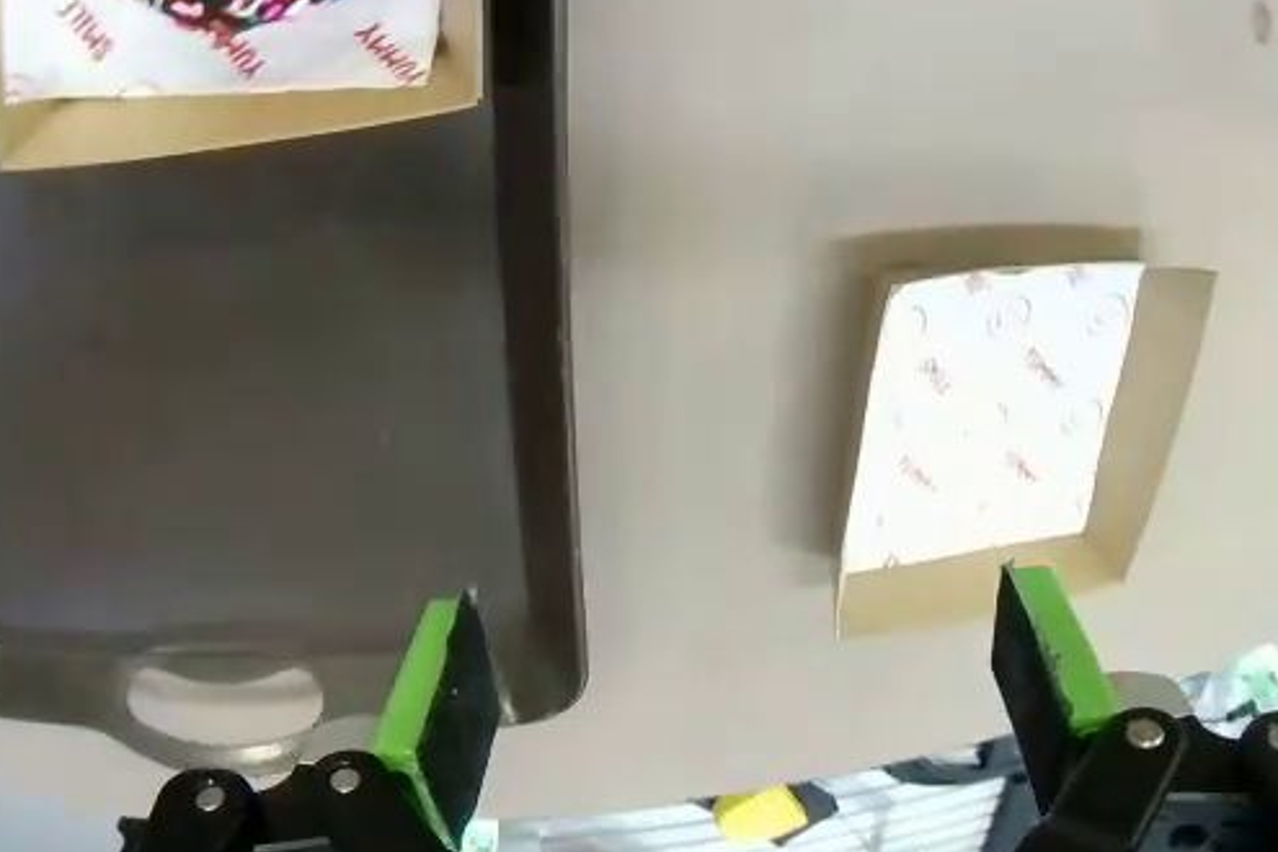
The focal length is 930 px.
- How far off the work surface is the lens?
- approx. 25.8 cm
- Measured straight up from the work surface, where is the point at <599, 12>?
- approx. 0.0 cm
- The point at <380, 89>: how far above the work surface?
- approx. 2.6 cm
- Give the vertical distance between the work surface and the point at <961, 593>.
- approx. 1.8 cm
